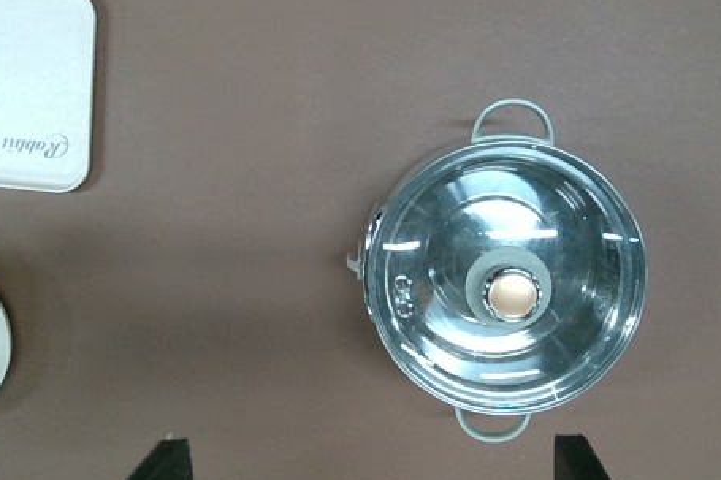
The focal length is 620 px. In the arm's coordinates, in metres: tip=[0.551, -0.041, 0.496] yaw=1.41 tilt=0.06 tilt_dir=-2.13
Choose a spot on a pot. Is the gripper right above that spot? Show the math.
Pot: pixel (499, 262)
Spot straight below the gripper: (423, 244)
Gap right in the image ≈ 0.064 m
Gap up in the image ≈ -0.003 m
Image right, in the arm's axes = (cos(yaw), sin(yaw)) = (cos(1.41), sin(1.41)) = (0.160, 0.987)
Image up, in the arm's axes = (-sin(yaw), cos(yaw)) = (-0.987, 0.160)
Move = gap right · image right + gap up · image up = 0.064 · (0.160, 0.987) + (-0.003) · (-0.987, 0.160) = (0.013, 0.063) m
Target = tip + move = (0.551, -0.041) + (0.013, 0.063) = (0.564, 0.022) m
Length of the move = √(0.013² + 0.063²) = 0.064 m
Lined up (within 0.02 m)? 0.064 ≥ 0.02, so no
